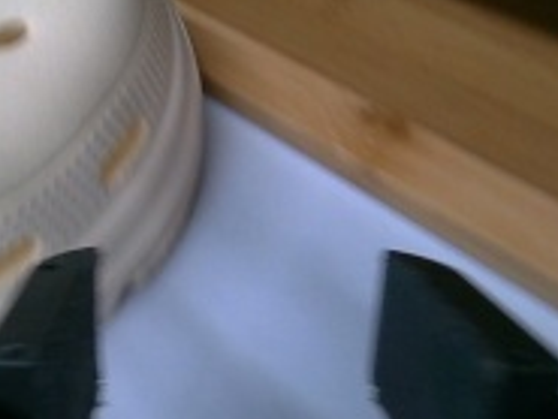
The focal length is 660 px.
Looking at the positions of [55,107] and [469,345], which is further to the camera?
[55,107]

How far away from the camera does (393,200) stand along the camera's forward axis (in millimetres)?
173

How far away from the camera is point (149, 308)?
6.30 inches

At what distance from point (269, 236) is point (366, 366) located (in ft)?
0.136

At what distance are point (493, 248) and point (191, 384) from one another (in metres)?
0.076

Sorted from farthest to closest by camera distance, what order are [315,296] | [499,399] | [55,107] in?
[315,296] > [55,107] > [499,399]

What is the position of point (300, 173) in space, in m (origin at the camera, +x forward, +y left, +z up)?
(0.183, -0.005, 0.010)

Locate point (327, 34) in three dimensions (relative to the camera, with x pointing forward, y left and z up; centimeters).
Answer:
(20.9, -1.4, 5.3)

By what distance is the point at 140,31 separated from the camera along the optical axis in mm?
148

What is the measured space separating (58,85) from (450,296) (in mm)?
88

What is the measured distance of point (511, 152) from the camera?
0.592 feet

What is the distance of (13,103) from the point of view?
0.126 meters

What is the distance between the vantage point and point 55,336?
0.071m

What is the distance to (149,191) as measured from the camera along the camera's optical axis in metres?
0.154

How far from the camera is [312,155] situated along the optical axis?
0.184 metres

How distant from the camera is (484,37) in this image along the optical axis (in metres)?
0.205

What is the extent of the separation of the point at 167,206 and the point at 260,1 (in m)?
0.092

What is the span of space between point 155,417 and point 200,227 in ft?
0.171

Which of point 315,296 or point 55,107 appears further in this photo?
point 315,296

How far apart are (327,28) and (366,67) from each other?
21 millimetres

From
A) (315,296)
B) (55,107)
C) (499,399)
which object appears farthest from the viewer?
(315,296)

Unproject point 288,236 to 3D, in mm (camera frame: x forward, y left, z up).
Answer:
(171, -2, -7)

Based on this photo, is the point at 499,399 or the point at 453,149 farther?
the point at 453,149
